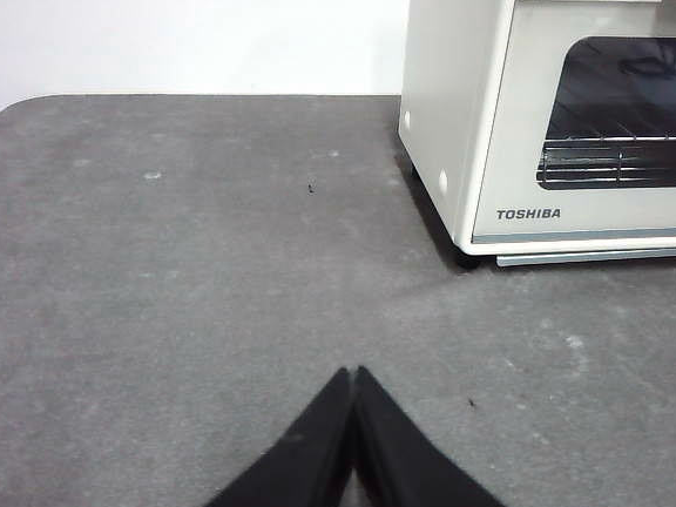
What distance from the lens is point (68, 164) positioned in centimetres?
52.1

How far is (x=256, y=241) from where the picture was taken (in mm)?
409

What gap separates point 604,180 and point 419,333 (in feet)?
0.494

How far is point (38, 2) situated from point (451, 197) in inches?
22.62

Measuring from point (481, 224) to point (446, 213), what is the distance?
0.110 feet

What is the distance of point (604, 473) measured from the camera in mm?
243

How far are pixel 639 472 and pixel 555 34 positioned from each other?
21.8 centimetres

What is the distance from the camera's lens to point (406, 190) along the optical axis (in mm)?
487

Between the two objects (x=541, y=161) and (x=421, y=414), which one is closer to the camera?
(x=421, y=414)

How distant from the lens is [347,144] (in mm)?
580

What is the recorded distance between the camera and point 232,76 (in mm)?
706

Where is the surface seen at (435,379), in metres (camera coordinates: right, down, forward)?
(0.054, 0.069, 0.291)

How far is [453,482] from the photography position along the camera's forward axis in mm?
73

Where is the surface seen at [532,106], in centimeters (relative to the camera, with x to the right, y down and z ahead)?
(10.8, -8.2, 29.5)

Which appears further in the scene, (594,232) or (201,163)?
(201,163)

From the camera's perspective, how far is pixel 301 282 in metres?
0.365

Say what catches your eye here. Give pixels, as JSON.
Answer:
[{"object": "oven", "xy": [580, 112]}]

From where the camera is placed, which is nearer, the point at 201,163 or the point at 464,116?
the point at 464,116
